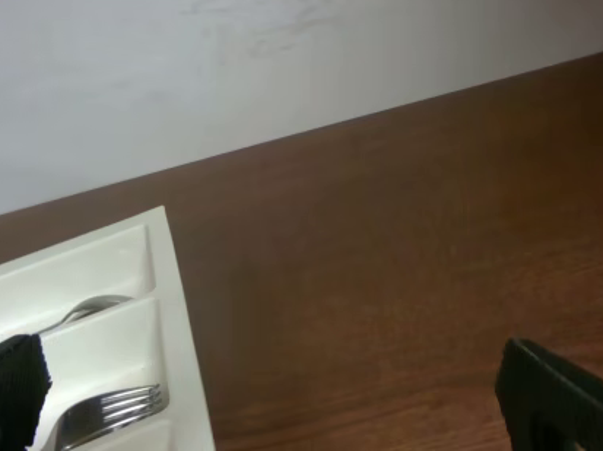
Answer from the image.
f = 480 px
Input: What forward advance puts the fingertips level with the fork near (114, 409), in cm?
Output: 13.6cm.
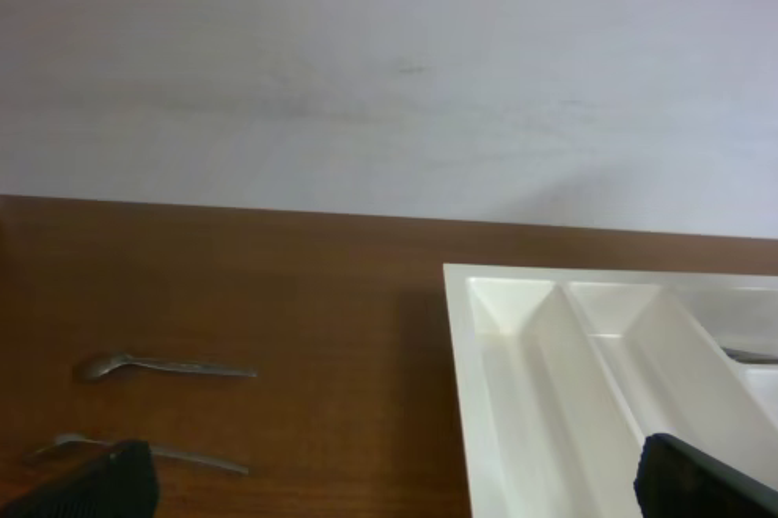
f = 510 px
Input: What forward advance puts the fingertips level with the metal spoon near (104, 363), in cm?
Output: 23.7cm.
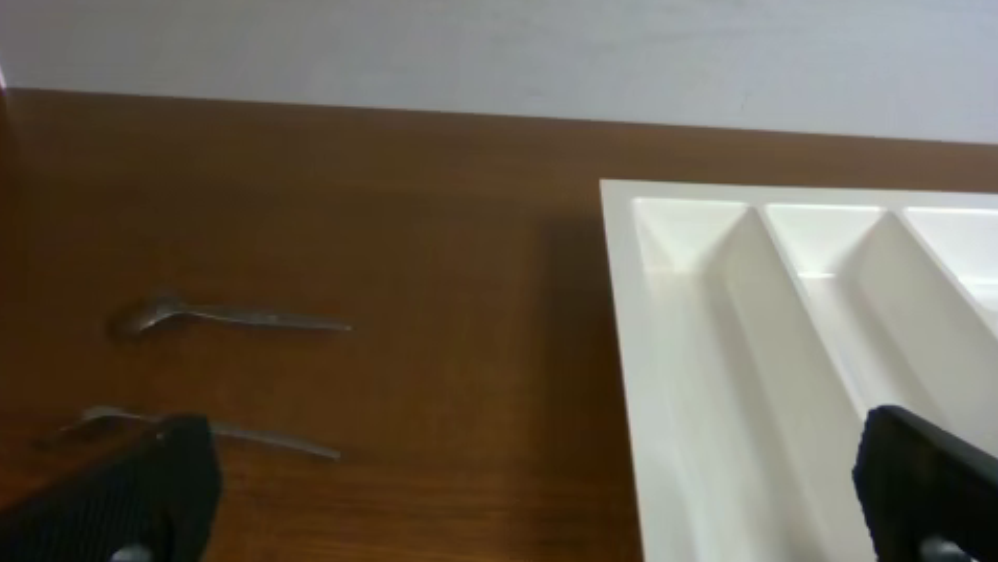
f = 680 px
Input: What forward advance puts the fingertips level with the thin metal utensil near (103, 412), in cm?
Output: 16.6cm.
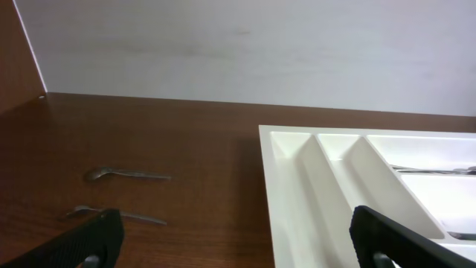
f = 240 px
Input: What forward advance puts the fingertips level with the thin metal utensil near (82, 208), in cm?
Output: 16.4cm.
